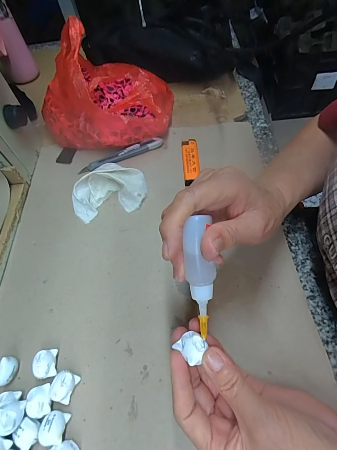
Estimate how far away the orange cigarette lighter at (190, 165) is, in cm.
39.2
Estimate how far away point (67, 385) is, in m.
0.25
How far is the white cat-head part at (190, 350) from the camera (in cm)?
21.4
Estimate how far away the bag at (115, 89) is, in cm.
40.7
